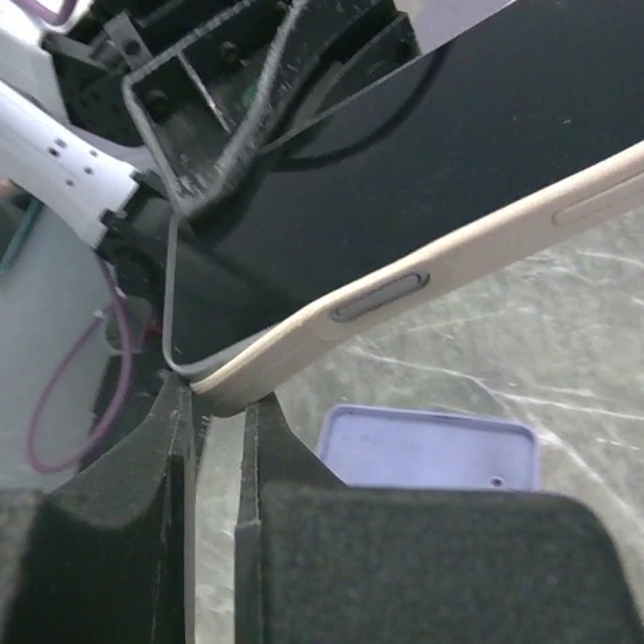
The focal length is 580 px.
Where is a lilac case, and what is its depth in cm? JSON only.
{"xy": [387, 448], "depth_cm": 42.9}
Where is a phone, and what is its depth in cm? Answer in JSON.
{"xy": [588, 101], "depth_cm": 10.7}
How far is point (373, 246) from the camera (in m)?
0.116
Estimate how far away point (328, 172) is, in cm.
14.1
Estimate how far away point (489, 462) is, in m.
0.397
